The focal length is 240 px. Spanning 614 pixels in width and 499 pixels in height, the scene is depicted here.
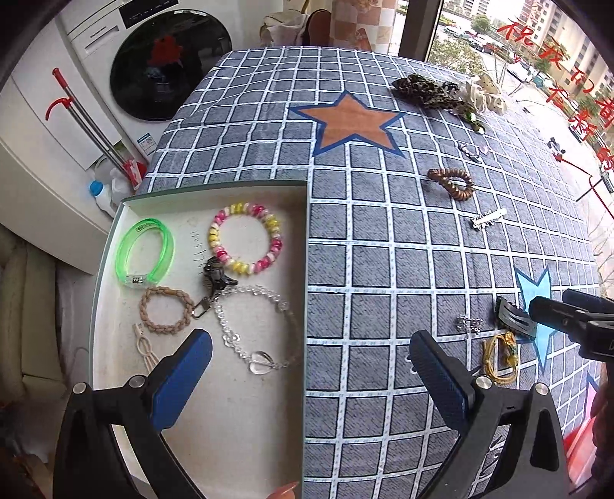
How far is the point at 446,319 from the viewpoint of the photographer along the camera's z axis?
18.0 cm

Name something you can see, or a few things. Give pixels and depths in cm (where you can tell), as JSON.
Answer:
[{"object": "black clip", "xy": [214, 271], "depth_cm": 18.1}, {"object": "braided brown band", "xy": [165, 310]}, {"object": "green bangle", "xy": [143, 252]}, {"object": "pink-yellow bead bracelet", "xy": [245, 238]}, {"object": "washing machine", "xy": [168, 73]}, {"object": "shallow white tray", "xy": [214, 423], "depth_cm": 14.8}]

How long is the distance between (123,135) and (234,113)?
0.863 m

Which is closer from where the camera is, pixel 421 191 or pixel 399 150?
pixel 421 191

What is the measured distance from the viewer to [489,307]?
18.0cm

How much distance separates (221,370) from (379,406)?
5.21 inches

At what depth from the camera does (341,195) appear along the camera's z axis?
0.752 feet

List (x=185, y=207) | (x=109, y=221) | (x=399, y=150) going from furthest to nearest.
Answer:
(x=109, y=221)
(x=399, y=150)
(x=185, y=207)

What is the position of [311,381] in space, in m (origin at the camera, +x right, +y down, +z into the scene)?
(0.003, 0.103, 0.166)

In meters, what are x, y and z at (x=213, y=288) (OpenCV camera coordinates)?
(-0.076, 0.031, 0.181)

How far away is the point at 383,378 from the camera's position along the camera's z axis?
0.164 m

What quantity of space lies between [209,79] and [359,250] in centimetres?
41.8

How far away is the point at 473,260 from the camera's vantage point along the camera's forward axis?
20.0 cm

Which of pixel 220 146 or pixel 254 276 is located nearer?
pixel 254 276

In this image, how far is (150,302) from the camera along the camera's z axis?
0.619 ft

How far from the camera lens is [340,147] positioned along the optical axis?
0.256 m

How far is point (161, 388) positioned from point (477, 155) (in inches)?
15.15

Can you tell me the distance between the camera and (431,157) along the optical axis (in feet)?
0.822
